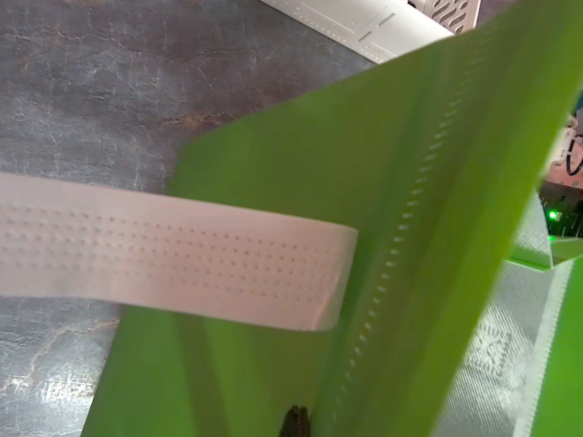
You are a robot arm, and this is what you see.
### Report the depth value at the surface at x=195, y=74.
32.4 cm

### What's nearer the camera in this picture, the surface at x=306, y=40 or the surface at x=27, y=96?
the surface at x=27, y=96

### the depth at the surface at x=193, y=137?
32.5 cm

